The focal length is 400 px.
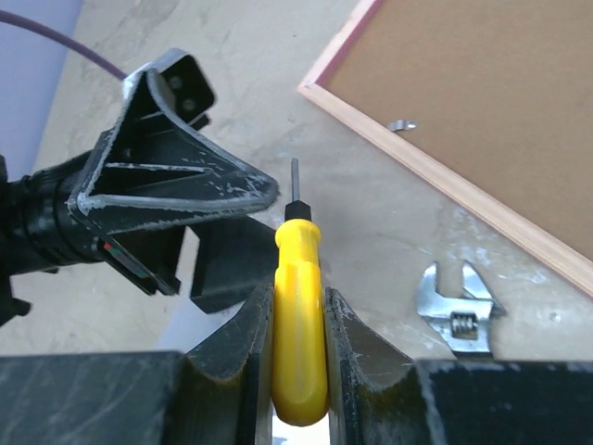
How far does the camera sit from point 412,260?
11.41 inches

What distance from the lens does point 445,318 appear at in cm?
25.7

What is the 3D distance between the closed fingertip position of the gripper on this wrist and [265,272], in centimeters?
7.2

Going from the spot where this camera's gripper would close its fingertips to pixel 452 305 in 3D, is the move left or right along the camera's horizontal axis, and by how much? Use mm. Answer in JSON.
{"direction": "right", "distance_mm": 99}

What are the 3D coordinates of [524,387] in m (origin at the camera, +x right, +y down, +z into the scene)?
(0.019, 0.014, 0.032)

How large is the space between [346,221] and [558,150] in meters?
0.15

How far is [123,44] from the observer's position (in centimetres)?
63.4

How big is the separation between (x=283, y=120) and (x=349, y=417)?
359 millimetres

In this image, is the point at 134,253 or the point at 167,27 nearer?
the point at 134,253

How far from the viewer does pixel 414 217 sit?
297mm

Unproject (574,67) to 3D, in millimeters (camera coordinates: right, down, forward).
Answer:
(178, -99, 250)

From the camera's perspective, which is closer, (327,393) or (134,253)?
(327,393)

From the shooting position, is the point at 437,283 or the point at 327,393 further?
the point at 437,283

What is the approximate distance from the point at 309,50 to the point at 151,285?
0.938 feet

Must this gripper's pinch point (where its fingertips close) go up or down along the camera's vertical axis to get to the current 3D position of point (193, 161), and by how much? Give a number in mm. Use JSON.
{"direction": "up", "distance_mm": 56}

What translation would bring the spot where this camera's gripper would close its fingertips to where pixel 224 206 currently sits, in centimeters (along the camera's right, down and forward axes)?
(-3.2, -3.5, 1.9)

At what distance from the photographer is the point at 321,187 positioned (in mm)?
352

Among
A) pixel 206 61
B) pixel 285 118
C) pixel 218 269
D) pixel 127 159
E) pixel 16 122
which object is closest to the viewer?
pixel 127 159

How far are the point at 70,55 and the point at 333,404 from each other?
84.8 cm

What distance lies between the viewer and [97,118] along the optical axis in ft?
2.04

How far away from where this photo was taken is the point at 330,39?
0.39 meters

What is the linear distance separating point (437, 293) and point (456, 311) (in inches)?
0.68

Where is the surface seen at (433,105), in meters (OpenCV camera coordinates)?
(0.104, -0.089, 0.303)

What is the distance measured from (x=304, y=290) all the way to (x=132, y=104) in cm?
14.5

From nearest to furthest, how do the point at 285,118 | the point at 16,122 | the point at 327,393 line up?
the point at 327,393 → the point at 285,118 → the point at 16,122

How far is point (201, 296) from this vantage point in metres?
0.23

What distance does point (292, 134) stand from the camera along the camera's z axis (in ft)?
1.26
